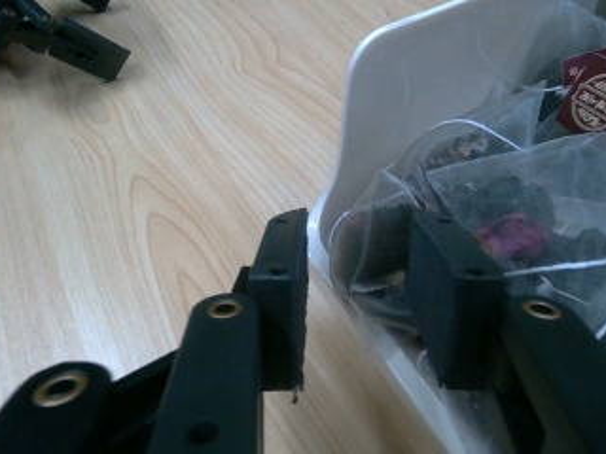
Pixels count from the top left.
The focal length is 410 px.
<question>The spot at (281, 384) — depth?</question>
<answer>Around 0.080 meters</answer>
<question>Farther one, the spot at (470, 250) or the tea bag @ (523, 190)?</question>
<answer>The tea bag @ (523, 190)</answer>
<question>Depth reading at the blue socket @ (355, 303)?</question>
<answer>Not in this picture</answer>
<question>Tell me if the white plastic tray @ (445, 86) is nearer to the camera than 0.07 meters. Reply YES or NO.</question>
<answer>NO</answer>
